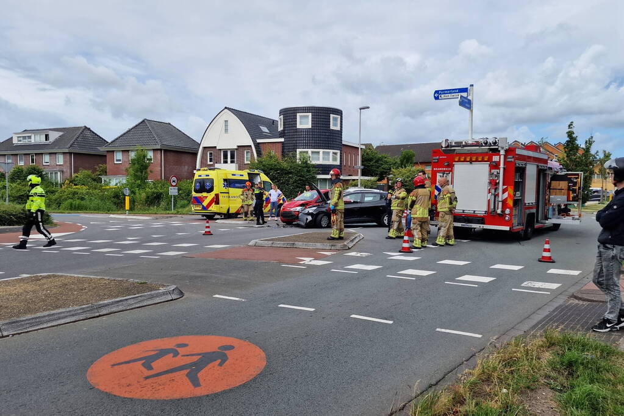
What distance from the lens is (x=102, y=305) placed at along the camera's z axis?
236 inches

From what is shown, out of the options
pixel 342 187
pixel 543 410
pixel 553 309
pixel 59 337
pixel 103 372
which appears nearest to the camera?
pixel 543 410

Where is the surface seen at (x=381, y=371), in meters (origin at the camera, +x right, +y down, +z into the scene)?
(0.59, 1.38, 4.17)

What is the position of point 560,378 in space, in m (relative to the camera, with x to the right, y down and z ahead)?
(1.91, 1.32, 3.82)

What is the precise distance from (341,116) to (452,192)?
108ft

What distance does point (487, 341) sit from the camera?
5.04m

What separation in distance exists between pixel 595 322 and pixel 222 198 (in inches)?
780

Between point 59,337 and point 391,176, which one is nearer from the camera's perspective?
point 59,337

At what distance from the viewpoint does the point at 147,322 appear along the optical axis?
561 centimetres

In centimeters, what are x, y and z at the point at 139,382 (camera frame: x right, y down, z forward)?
(-136, 138, 389)

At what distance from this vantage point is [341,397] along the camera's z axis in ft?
12.1

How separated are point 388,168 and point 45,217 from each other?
42.2 m

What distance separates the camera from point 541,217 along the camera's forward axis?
15.4 metres

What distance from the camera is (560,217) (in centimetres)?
1620

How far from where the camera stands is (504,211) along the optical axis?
43.2ft

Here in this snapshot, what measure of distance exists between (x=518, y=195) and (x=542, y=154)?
2.28 m

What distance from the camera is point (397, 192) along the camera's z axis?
13.9 meters

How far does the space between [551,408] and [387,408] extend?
110 cm

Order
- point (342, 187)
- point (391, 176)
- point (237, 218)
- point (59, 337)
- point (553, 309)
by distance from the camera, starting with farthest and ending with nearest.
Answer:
point (391, 176) → point (237, 218) → point (342, 187) → point (553, 309) → point (59, 337)

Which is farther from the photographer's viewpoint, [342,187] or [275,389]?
[342,187]

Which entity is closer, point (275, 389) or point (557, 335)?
point (275, 389)

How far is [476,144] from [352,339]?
10127mm

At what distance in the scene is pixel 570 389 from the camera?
3.61 metres
